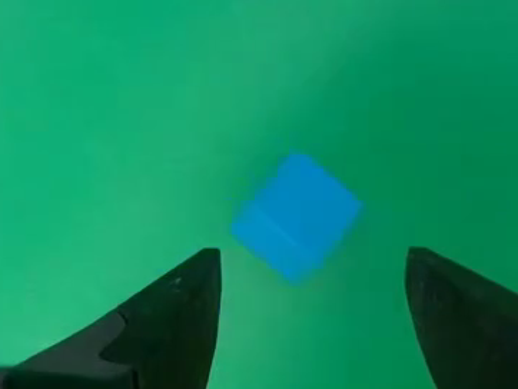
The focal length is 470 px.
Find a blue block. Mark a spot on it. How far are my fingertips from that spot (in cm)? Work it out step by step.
Where the fingertips would meet: at (324, 268), depth: about 11.0 cm
Blue block: at (292, 225), depth: about 15.1 cm
Ahead = object depth - fingertip depth = 15.1 - 11.0 = 4.1 cm
Right of the fingertips: about -0.7 cm
Down from the fingertips: about -0.7 cm
Distance = sqrt(ahead^2 + right^2 + down^2) = sqrt(4.1^2 + (-0.7)^2 + (-0.7)^2) = 4.2 cm
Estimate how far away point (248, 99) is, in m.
0.154
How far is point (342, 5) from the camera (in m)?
0.143
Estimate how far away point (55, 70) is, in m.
0.166
